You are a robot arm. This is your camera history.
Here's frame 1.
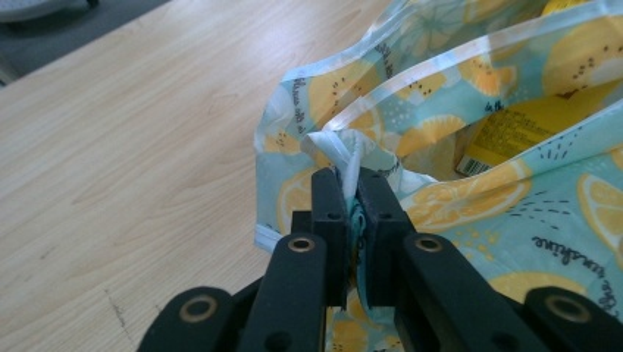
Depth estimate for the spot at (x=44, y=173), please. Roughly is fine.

0.26 m

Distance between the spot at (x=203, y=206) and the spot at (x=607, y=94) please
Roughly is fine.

0.24 m

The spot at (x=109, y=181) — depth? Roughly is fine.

0.25 m

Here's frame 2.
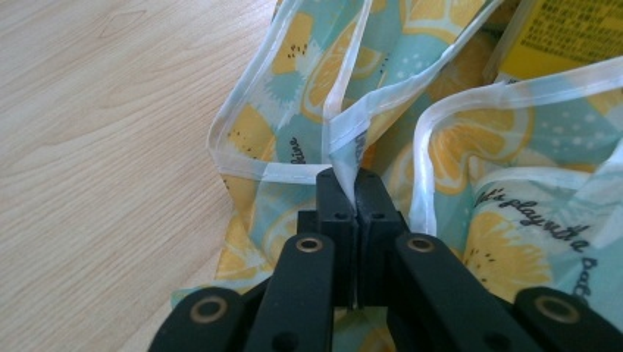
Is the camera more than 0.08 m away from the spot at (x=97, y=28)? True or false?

True

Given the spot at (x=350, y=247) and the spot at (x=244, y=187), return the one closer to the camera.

The spot at (x=350, y=247)

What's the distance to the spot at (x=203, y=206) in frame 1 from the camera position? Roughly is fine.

0.23 m

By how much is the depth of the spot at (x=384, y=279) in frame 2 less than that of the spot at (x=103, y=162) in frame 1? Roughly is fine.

0.18 m

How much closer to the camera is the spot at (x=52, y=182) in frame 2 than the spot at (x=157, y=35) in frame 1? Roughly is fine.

0.21 m

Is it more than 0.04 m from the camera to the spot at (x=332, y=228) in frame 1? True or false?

True

